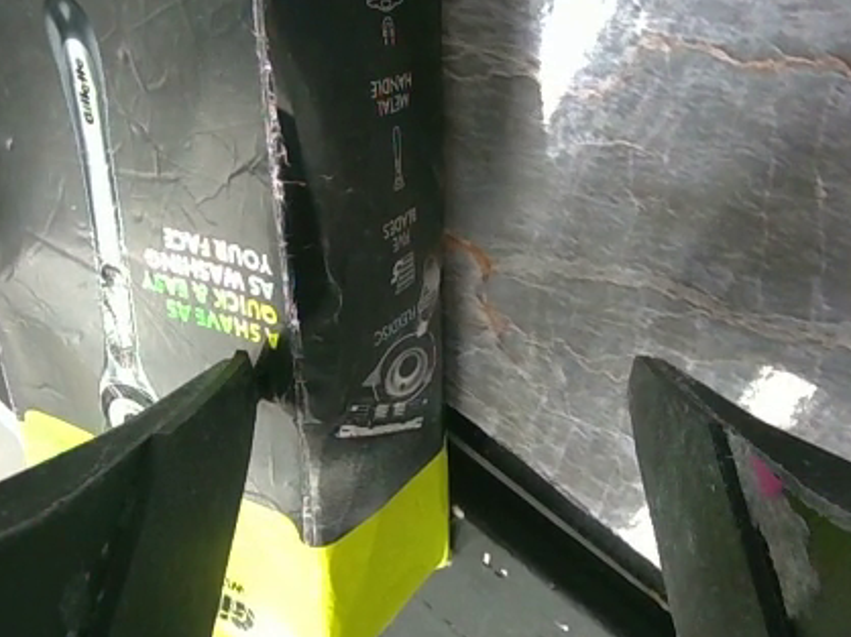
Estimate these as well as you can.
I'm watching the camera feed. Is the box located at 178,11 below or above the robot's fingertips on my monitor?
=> Above.
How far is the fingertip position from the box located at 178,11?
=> ~7.8cm.
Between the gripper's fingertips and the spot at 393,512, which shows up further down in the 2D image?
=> The spot at 393,512.
